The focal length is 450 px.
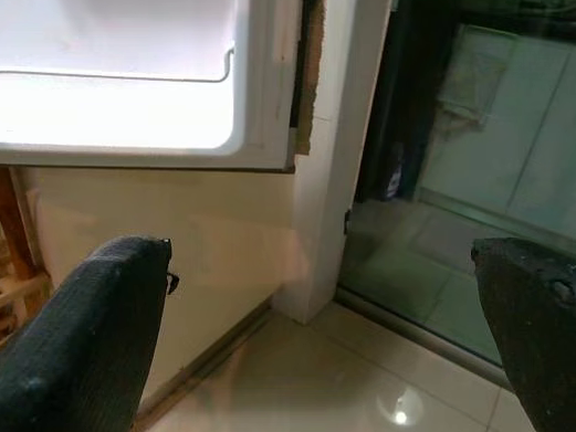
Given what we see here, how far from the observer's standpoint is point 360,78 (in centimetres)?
88.0

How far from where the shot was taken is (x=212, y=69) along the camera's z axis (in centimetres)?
30.5

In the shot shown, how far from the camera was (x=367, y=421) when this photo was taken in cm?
90.1

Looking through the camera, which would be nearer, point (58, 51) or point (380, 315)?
point (58, 51)

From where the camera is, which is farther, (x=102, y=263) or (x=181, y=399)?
(x=181, y=399)

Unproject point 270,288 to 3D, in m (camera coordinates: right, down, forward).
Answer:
(-0.040, 0.165, 1.031)

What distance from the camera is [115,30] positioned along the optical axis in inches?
11.88

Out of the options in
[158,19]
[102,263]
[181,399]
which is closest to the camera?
[102,263]

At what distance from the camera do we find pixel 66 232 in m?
0.547

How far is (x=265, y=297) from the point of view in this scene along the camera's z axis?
1030mm

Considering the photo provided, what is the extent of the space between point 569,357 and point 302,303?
1.009 meters

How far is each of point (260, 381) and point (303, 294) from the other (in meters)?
0.214

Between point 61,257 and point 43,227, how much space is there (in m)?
0.053

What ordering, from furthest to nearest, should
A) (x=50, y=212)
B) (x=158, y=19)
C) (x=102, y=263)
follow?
(x=50, y=212) > (x=158, y=19) > (x=102, y=263)

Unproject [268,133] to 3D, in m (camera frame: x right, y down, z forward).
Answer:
(-0.015, -0.062, 0.333)

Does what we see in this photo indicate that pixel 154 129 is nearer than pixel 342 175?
Yes

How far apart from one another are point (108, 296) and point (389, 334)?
1073 mm

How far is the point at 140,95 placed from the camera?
0.314m

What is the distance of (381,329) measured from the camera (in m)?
1.081

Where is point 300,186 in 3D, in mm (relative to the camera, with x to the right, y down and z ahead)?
(26, -64, 943)

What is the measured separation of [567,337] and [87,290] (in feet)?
0.242

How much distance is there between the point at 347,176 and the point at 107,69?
2.294 ft

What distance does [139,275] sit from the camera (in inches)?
3.22
